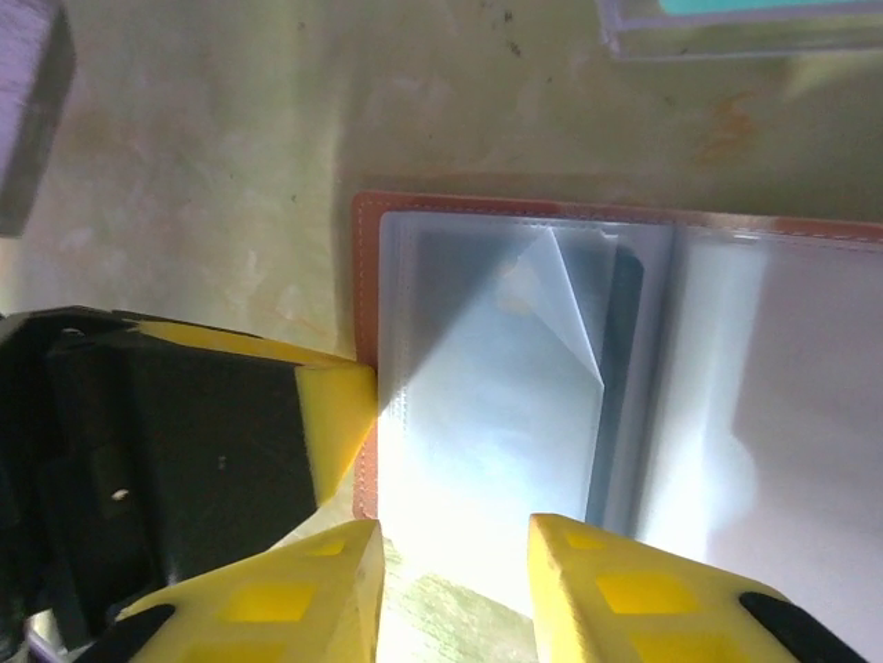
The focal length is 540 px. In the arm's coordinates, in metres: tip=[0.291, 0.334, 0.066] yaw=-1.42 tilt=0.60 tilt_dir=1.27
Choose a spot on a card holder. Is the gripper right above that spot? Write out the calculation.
Card holder: pixel (552, 375)
Where the gripper would land: (538, 462)
Gap right in the picture ≈ 0.003 m
Gap up in the picture ≈ 0.022 m
Picture right, in the arm's axes = (cos(yaw), sin(yaw)) = (cos(-1.42), sin(-1.42)) = (0.150, -0.989)
Picture up, in the arm's axes = (-sin(yaw), cos(yaw)) = (0.989, 0.150)
Move = gap right · picture right + gap up · picture up = 0.003 · (0.150, -0.989) + 0.022 · (0.989, 0.150) = (0.022, 0.000) m
Goal = tip + move = (0.291, 0.334) + (0.022, 0.000) = (0.313, 0.334) m
Distance to move = √(0.022² + 0.000²) = 0.022 m
Lined up (within 0.02 m)? 0.022 ≥ 0.02, so no
